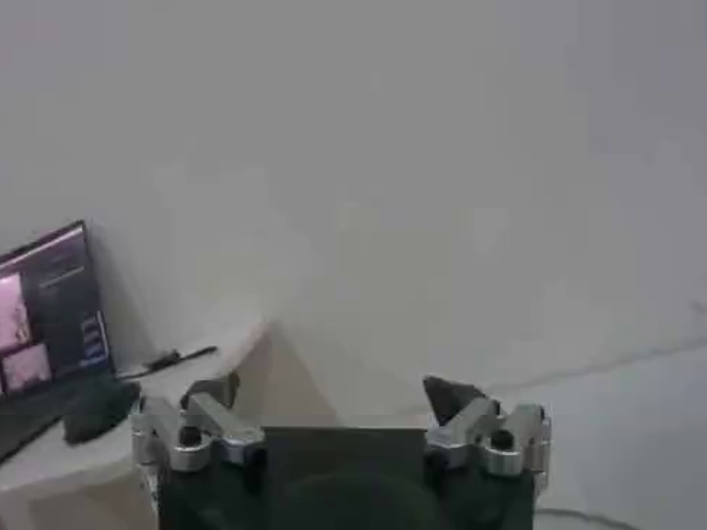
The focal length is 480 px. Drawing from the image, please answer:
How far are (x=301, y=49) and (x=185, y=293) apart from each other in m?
0.403

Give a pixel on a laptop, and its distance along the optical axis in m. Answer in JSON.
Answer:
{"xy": [25, 324], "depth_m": 0.753}

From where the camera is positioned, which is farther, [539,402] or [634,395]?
[539,402]

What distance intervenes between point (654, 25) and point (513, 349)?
0.415 m

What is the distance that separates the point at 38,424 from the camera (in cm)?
56.1

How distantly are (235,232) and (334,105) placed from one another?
0.234 meters

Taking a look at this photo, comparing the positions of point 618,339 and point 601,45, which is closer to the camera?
point 601,45

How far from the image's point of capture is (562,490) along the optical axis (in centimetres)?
47.4

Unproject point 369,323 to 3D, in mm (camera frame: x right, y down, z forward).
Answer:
(21, 85, 694)

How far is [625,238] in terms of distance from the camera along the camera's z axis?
0.614 metres

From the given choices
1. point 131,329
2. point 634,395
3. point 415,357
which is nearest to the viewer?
point 634,395

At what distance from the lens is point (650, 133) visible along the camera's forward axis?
23.13 inches

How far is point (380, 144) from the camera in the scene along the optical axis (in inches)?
25.31

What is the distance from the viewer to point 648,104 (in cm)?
58.2

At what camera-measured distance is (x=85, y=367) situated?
71.1 centimetres

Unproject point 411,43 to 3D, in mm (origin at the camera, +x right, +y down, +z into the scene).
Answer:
(72, -281, 612)

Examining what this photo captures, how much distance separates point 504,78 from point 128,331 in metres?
0.682

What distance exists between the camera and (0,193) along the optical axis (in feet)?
2.524
